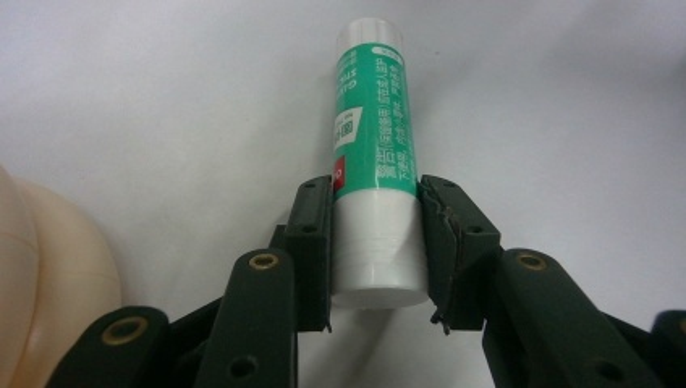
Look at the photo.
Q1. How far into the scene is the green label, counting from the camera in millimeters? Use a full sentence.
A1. The green label appears at a camera distance of 89mm.

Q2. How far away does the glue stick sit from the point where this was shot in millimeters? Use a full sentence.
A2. Along the camera's viewing axis, the glue stick is 76mm out.

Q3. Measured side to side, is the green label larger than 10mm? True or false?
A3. true

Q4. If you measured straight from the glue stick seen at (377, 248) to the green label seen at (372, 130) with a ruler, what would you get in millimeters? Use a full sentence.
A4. The distance from the glue stick seen at (377, 248) to the green label seen at (372, 130) is 31mm.

